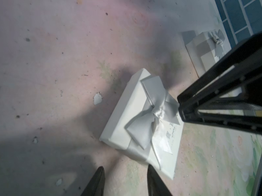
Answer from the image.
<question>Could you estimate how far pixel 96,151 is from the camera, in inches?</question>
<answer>approximately 3.8 in</answer>
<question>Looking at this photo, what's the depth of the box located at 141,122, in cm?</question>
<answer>approximately 9.2 cm</answer>
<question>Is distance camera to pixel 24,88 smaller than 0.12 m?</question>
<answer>yes</answer>
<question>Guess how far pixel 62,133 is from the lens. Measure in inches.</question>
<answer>approximately 3.4 in</answer>
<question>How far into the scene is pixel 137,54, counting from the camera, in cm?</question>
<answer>approximately 15.6 cm</answer>
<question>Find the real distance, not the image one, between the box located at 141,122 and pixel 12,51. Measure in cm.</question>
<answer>approximately 11.4 cm</answer>
